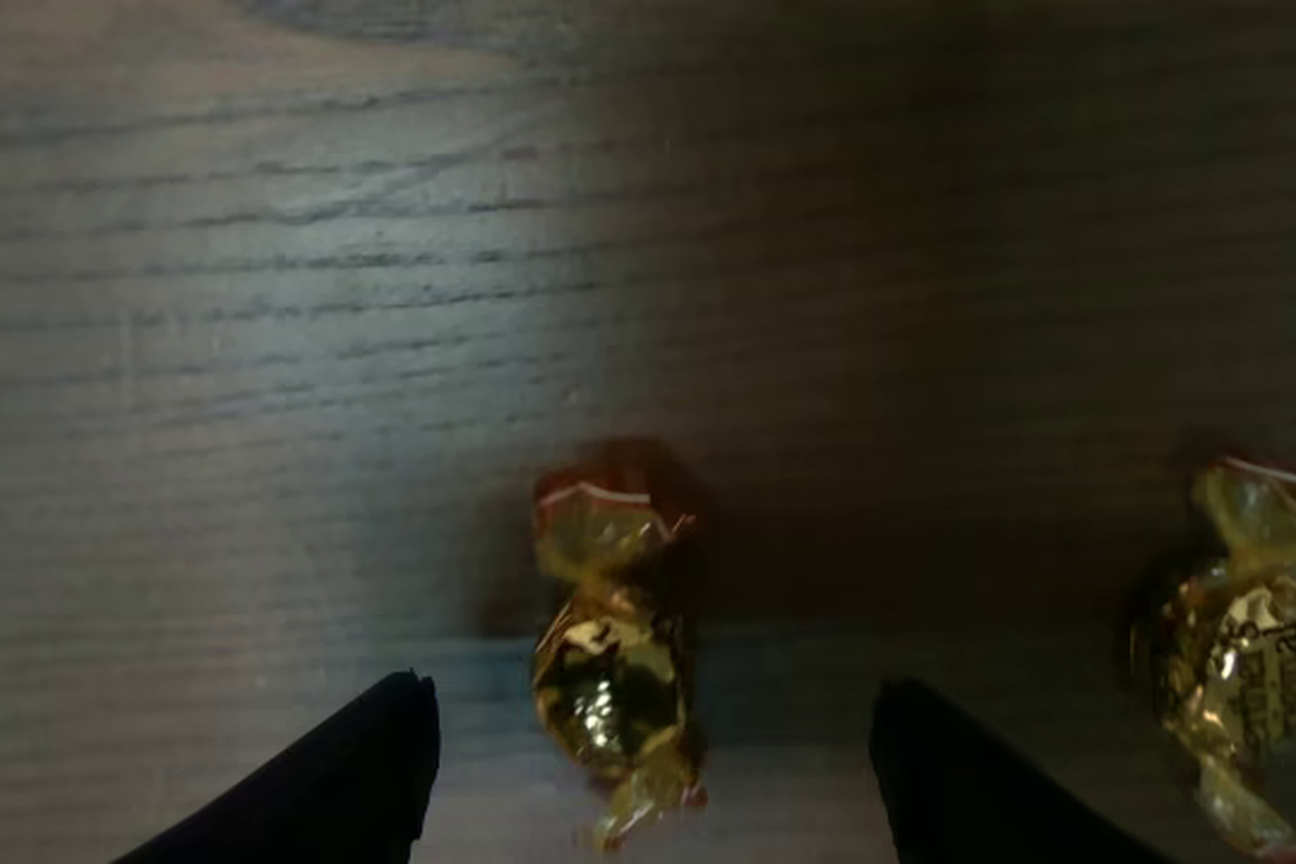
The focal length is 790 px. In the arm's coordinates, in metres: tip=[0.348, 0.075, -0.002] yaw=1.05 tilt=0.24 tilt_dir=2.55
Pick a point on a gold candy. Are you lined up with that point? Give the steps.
Gold candy: pixel (610, 685)
Spot straight below the gripper: (667, 680)
Gap right in the picture ≈ -0.008 m
Gap up in the picture ≈ 0.001 m
Picture right, in the arm's axes = (cos(yaw), sin(yaw)) = (cos(1.05), sin(1.05)) = (0.498, 0.867)
Picture up, in the arm's axes = (-sin(yaw), cos(yaw)) = (-0.867, 0.498)
Move = gap right × picture right + gap up × picture up = -0.008 × (0.498, 0.867) + 0.001 × (-0.867, 0.498) = (-0.005, -0.006) m
Target = tip + move = (0.348, 0.075) + (-0.005, -0.006) = (0.343, 0.069) m
Length of the move = √((-0.005)² + (-0.006)²) = 0.008 m
Lined up (within 0.02 m)? 0.008 < 0.02, so yes
